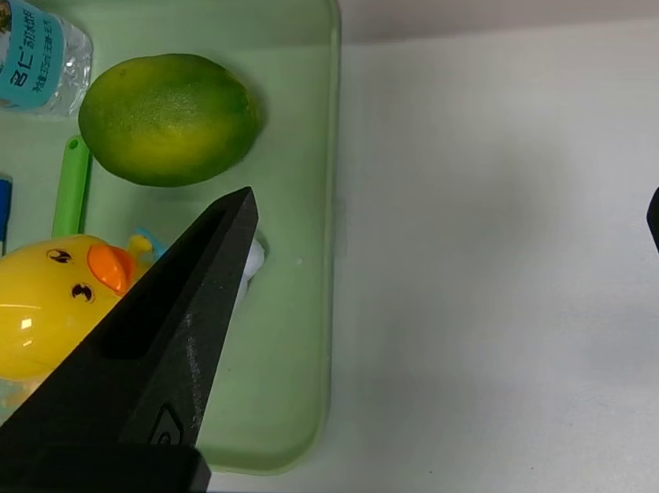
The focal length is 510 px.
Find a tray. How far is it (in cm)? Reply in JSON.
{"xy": [253, 20], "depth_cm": 30.1}
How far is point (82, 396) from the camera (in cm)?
7.0
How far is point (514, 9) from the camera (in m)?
0.275
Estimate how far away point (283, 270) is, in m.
0.278
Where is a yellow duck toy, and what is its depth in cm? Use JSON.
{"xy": [36, 300], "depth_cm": 17.4}
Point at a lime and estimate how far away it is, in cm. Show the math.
Position in the image: (169, 112)
Endpoints: (80, 130), (257, 110)
Size in pixels = sqrt((257 - 80)**2 + (130 - 110)**2) = 178 px
True size ~ 8.2 cm
Depth = focal length * true size / size in pixels = 510 * 8.2 / 178 = 23.5 cm
